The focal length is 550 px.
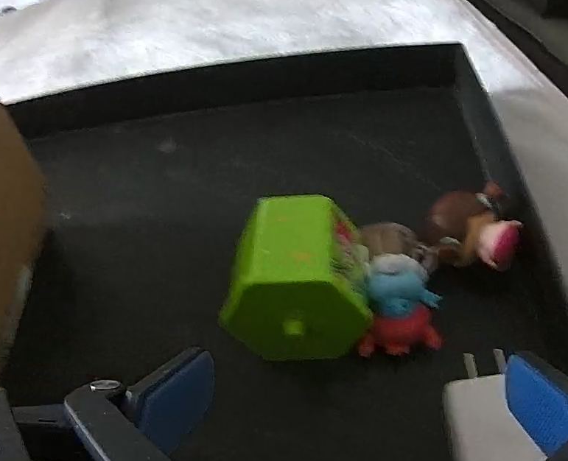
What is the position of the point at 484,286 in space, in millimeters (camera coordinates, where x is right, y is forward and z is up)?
(78, 206, -22)

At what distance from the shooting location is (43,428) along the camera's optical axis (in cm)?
8.2

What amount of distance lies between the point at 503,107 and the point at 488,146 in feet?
0.172

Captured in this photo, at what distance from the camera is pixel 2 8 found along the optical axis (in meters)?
1.979

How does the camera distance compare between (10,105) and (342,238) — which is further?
(10,105)

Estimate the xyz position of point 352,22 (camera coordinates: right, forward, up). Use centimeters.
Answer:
(4.9, 39.5, 15.8)

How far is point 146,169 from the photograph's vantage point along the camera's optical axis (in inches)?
11.47

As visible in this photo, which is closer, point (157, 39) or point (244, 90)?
point (244, 90)

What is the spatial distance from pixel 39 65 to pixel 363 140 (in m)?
0.333

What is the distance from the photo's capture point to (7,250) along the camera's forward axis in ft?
0.700

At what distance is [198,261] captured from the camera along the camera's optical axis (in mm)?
240

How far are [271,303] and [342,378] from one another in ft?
0.129

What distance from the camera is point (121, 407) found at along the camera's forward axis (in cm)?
9.2

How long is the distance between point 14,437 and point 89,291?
6.75 inches

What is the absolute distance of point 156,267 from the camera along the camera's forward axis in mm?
242

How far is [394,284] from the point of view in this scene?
193 mm

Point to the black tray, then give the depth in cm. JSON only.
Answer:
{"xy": [235, 136], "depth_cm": 29.9}

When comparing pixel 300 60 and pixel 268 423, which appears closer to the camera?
pixel 268 423
